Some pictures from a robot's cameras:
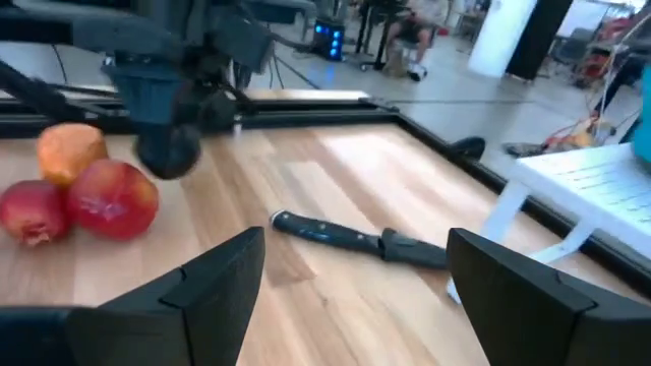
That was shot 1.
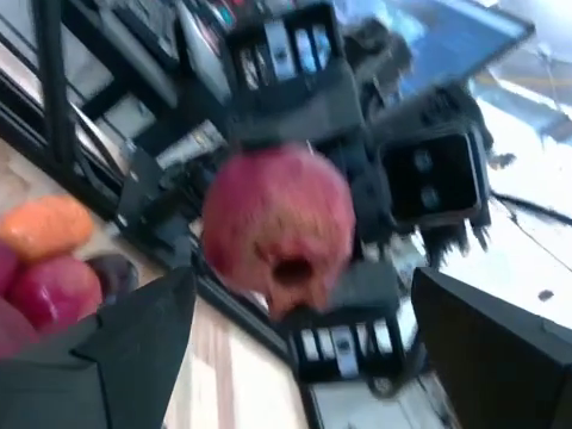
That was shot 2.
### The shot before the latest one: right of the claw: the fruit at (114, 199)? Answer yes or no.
No

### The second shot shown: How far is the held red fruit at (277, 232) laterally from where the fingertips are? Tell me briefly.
8 mm left, approximately.

